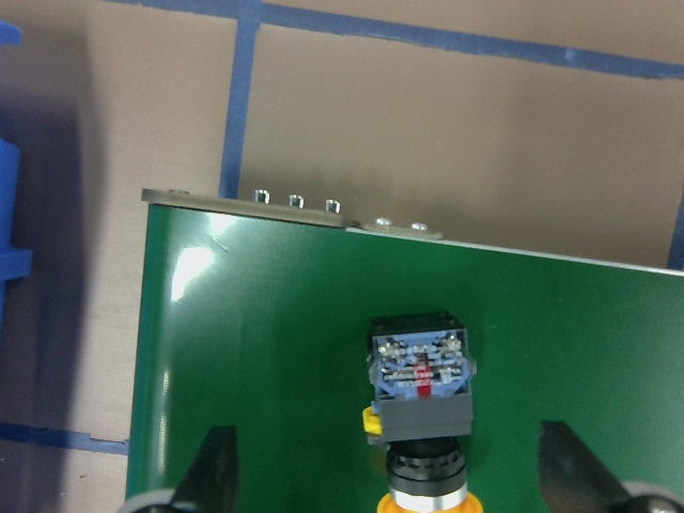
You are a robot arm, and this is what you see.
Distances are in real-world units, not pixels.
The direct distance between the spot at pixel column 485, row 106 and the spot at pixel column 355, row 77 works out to 6.9 cm.
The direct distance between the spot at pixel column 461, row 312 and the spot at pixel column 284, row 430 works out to 8.5 cm.
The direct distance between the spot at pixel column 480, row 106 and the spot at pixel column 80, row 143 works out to 20.6 cm.
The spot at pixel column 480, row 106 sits 25.7 cm from the camera.
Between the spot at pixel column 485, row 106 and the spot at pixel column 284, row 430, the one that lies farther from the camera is the spot at pixel column 485, row 106.
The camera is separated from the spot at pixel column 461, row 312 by 19.7 cm.
